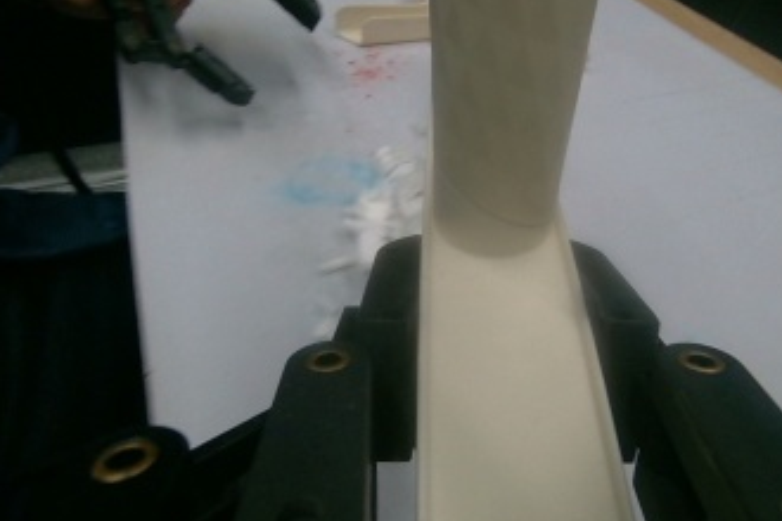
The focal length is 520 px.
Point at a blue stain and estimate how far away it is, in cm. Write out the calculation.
Location: (328, 181)
Endpoints: (283, 181), (377, 181)
Apparent size = 377 - 283 = 94 px
Actual size: about 5.4 cm
Distance = focal length * actual size / apparent size = 520 * 5.4 / 94 = 29.9 cm
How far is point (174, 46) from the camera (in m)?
0.296
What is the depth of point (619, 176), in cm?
32.8
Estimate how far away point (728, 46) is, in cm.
51.6
